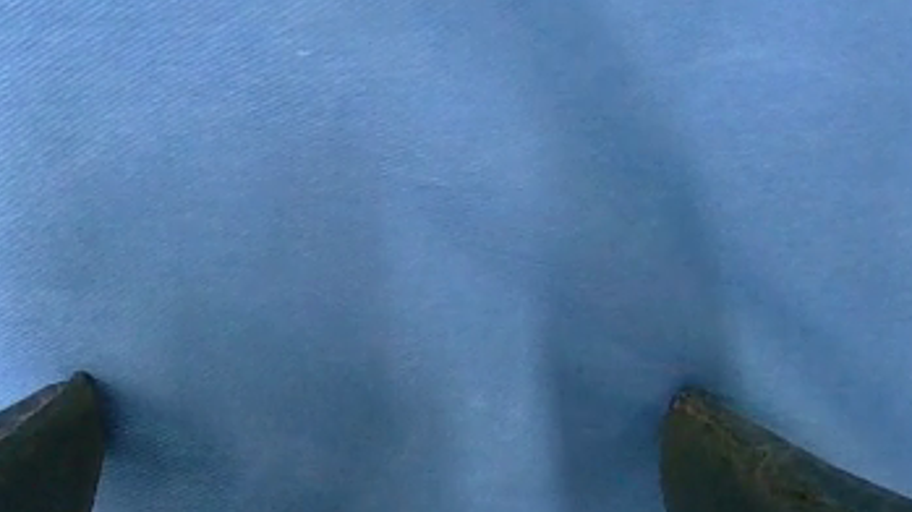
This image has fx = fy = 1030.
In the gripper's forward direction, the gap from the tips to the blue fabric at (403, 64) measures 2.9 cm.
